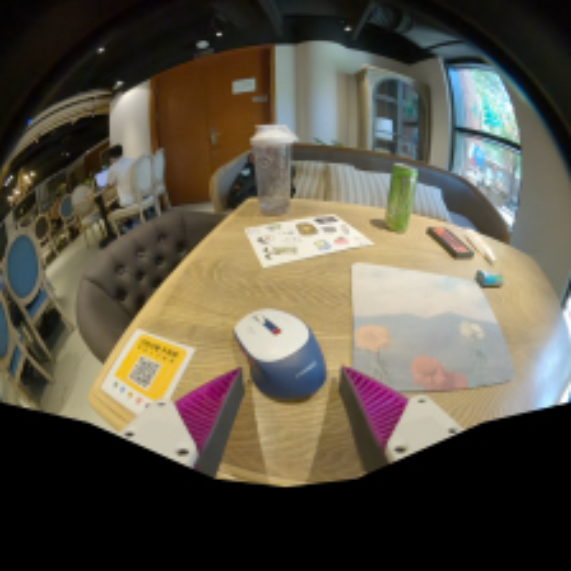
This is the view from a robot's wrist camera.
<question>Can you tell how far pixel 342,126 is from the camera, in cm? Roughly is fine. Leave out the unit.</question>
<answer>223</answer>
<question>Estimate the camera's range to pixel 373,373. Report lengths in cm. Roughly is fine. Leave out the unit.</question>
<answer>20</answer>
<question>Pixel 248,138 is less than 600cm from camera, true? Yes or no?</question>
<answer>yes</answer>
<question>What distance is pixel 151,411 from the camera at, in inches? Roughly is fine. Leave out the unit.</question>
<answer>3</answer>
